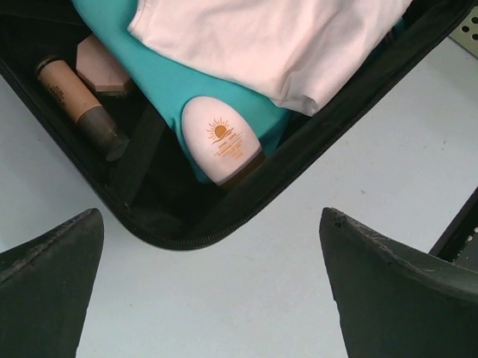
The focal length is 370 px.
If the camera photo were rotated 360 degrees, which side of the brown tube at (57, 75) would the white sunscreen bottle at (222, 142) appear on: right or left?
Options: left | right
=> right
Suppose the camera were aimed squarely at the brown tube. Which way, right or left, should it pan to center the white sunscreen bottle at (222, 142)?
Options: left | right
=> right
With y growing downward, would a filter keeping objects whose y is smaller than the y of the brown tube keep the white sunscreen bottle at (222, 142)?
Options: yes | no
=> no
